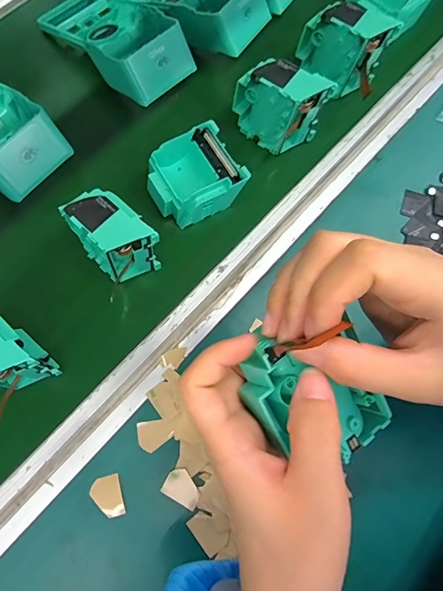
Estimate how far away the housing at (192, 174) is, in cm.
38.1
